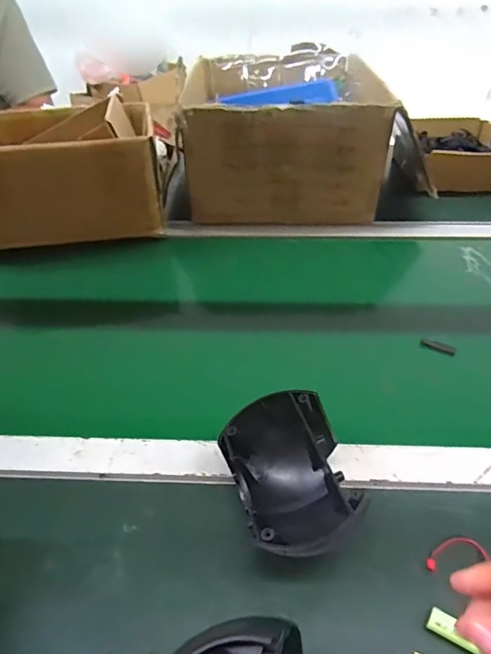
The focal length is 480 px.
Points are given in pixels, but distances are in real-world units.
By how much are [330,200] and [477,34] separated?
172.5 cm

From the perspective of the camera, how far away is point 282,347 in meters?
0.837

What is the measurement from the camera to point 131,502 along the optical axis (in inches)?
15.61

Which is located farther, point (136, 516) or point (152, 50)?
point (152, 50)

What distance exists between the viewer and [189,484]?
1.338 ft

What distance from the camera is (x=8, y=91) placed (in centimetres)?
114.9

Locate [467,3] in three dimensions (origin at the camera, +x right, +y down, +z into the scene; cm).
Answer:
(85.1, -122.8, 195.0)

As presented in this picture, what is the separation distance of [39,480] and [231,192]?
1.692 feet

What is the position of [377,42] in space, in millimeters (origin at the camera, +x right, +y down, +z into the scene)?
(539, -1162, 2080)

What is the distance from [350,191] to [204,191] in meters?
0.223

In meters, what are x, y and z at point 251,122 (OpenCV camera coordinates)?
(0.009, -0.284, 0.701)

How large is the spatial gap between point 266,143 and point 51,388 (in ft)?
1.548

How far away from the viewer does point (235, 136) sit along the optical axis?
714 mm

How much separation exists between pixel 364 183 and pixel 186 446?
0.499 m

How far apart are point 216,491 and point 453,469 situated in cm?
20.9

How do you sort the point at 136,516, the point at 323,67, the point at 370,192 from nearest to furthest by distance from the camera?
the point at 136,516
the point at 370,192
the point at 323,67

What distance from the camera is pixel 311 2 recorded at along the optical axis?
2.062m

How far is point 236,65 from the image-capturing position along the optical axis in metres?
1.037

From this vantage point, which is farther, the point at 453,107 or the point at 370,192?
the point at 453,107

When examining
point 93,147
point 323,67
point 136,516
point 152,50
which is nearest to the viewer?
point 136,516

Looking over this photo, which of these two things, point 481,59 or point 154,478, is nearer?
point 154,478

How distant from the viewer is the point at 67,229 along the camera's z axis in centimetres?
75.2

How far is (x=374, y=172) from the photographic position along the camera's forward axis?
2.404 feet
